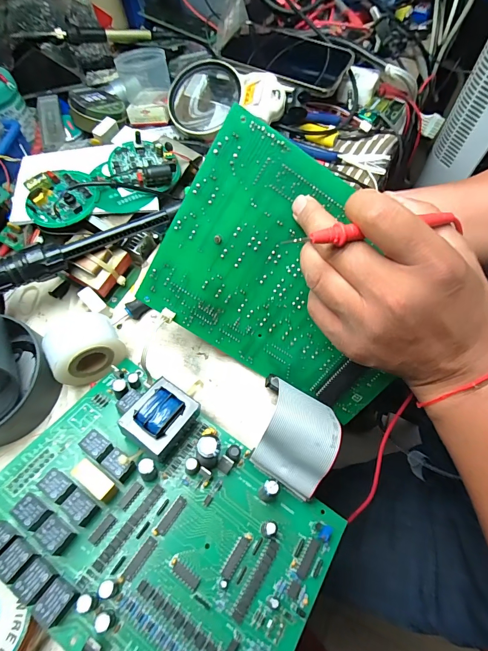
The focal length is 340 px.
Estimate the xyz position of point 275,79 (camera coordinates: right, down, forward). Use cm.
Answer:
(3.7, -28.9, 39.7)

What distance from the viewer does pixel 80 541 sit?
22.9cm

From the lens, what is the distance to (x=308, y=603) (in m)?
0.223

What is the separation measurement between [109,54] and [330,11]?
1.068 feet

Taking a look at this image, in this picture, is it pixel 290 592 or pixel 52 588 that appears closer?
pixel 52 588

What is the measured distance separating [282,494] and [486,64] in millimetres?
773

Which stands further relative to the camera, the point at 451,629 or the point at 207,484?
the point at 451,629

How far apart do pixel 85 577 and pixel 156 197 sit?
12.57 inches

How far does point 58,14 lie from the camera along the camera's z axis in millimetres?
456

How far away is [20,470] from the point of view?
246 millimetres

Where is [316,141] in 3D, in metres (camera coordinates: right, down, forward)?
(0.094, -0.239, 0.438)

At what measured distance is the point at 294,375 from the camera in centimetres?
29.3

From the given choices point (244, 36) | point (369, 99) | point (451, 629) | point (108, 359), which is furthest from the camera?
point (244, 36)

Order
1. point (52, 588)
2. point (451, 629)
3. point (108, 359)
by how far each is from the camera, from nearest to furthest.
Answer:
point (52, 588), point (108, 359), point (451, 629)

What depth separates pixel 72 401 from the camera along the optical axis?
295 millimetres

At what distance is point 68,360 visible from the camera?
0.879 ft

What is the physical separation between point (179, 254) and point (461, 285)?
7.32 inches

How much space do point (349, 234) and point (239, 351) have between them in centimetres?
14.2

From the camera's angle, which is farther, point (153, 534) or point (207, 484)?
point (207, 484)

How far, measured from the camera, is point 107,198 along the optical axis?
338 mm

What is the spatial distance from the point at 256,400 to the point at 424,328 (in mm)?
153

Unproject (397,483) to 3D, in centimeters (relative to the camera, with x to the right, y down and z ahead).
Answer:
(17.5, 18.0, 38.5)

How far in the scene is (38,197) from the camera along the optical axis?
325mm
